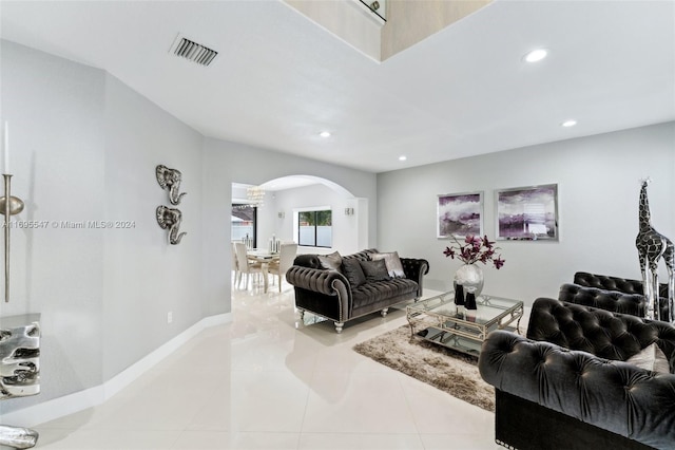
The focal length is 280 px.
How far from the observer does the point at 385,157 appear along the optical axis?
205 inches

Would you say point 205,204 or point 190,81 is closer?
point 190,81

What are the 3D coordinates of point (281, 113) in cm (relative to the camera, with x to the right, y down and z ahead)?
(-63, -125, 311)

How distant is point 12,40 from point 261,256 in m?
4.55

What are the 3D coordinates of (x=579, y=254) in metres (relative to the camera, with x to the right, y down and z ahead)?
(3.57, 0.43, 4.08)

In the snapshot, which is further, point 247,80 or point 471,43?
point 247,80

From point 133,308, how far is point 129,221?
81cm

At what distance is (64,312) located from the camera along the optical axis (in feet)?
6.80

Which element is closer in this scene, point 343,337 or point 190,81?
point 190,81

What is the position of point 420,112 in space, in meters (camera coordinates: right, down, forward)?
(0.94, -1.27, 3.13)

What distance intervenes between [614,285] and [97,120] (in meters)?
5.48

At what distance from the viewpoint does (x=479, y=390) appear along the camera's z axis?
90.5 inches

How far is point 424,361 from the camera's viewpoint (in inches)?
110

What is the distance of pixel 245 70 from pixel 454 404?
313cm

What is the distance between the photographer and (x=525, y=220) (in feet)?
14.9

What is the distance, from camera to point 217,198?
3951 millimetres

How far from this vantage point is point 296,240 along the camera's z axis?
9.09 m

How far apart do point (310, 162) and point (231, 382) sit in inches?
150

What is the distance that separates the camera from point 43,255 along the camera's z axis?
1.99 m

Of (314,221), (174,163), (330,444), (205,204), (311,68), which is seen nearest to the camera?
(330,444)

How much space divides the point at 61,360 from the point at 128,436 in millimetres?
812

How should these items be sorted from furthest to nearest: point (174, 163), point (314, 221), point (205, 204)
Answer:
point (314, 221), point (205, 204), point (174, 163)

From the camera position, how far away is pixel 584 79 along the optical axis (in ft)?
7.99
